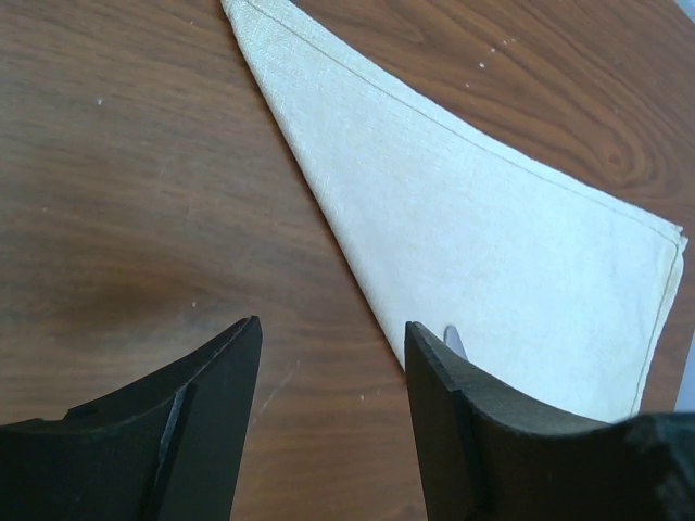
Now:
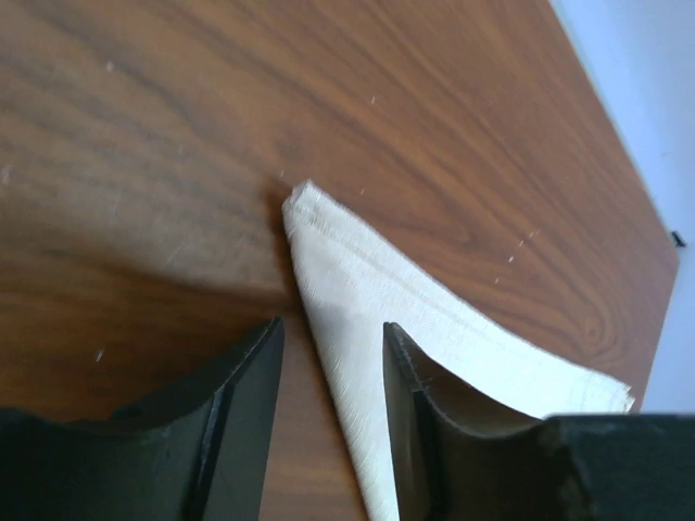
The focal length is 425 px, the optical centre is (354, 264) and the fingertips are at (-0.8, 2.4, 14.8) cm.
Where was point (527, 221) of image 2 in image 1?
[497, 28]
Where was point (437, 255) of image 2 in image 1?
[388, 53]
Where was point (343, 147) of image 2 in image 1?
out of view
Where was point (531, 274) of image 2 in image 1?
[512, 83]
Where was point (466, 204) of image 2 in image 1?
[414, 6]
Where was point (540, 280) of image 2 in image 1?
[525, 92]
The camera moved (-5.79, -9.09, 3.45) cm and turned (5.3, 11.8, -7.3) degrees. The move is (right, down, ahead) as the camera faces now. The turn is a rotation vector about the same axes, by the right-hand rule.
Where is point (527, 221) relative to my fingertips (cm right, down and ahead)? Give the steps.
In image 1: (497, 28)
Lens distortion: small
With the camera's turn undone = (497, 28) rotated by (-5.3, -11.8, 7.3) degrees = (424, 100)
Parallax in y = 100 - 221 = -121 px
Pixels from centre = 100 - 264 = -164 px
Depth = (focal length * move down - pixels from centre * move ahead) / parallax = (425 * (-9.09) - (-164) * 3.45) / (-121) = (-3863.25 - (-565.8)) / (-121) = -3297.45 / (-121) = 27.3 cm
Right of the camera = (x - centre x) * depth / focal length = (527 - 354) * 27.3 / 425 = 11.1 cm
Down from the camera = (y - centre y) * depth / focal length = (221 - 264) * 27.3 / 425 = -2.8 cm
Offset = (right, down, depth) - fingertips = (11.1, -2.8, 27.3) - (-0.8, 2.4, 14.8) = (11.9, -5.2, 12.5) cm
Is that point where the fingertips would close? no
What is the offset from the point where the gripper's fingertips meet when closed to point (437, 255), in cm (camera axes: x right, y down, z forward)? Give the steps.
In image 1: (388, 53)
Lens distortion: small
With the camera's turn undone = (388, 53) rotated by (-5.3, -11.8, 7.3) degrees = (324, 100)
Parallax in y = 100 - 255 = -155 px
Pixels from centre = 100 - 264 = -164 px
Depth = (focal length * move down - pixels from centre * move ahead) / parallax = (425 * (-9.09) - (-164) * 3.45) / (-155) = (-3863.25 - (-565.8)) / (-155) = -3297.45 / (-155) = 21.3 cm
Right of the camera = (x - centre x) * depth / focal length = (437 - 354) * 21.3 / 425 = 4.2 cm
Down from the camera = (y - centre y) * depth / focal length = (255 - 264) * 21.3 / 425 = -0.5 cm
Offset = (right, down, depth) - fingertips = (4.2, -0.5, 21.3) - (-0.8, 2.4, 14.8) = (5.0, -2.9, 6.5) cm
Is that point where the fingertips would close? no
